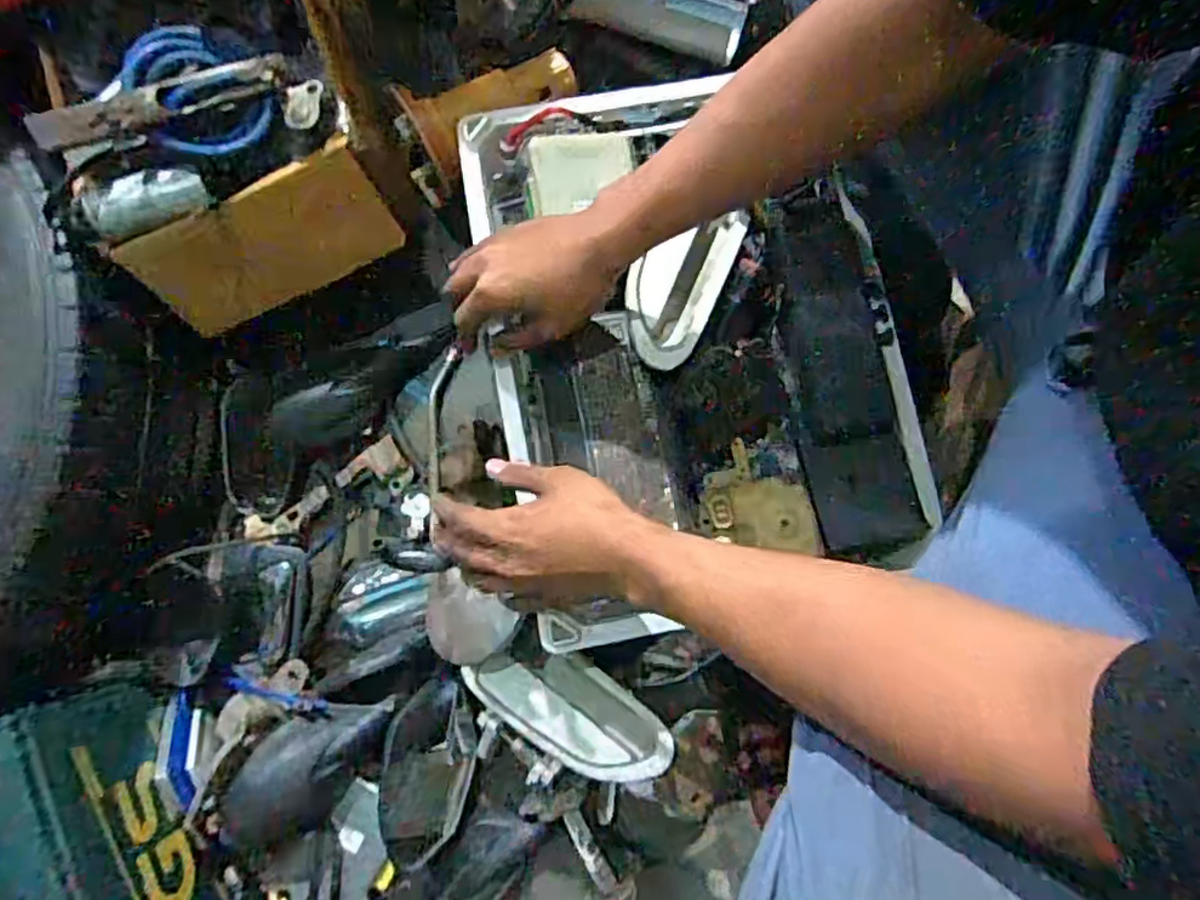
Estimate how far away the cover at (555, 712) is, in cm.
59.7
